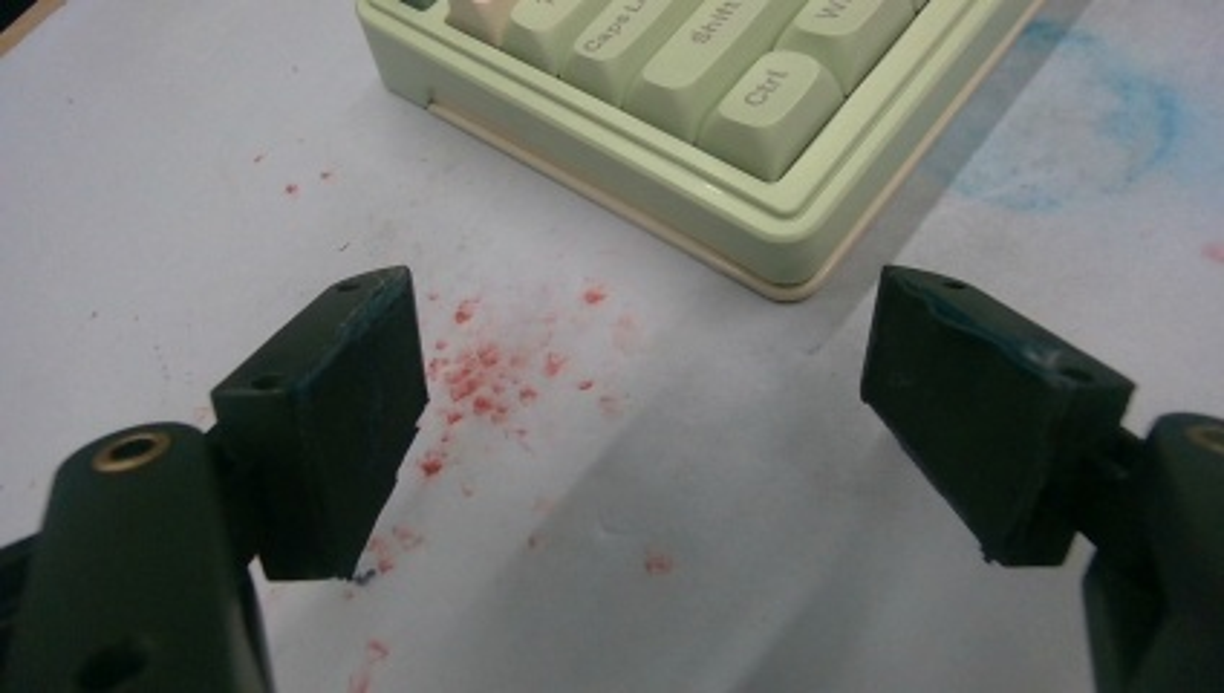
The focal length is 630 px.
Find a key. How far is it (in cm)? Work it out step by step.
Pixel: (780, 105)
Opposite edges: (731, 161), (815, 62)
Span in pixels = sqrt((815 - 731)^2 + (161 - 62)^2) = 130 px
Physical span: about 2.2 cm
Distance from the camera = focal length * physical span / span in pixels = 630 * 2.2 / 130 = 10.7 cm
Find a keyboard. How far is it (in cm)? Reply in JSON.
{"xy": [737, 119], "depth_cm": 11.1}
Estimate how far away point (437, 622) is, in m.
0.12
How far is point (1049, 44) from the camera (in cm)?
13.2
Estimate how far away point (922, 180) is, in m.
0.13
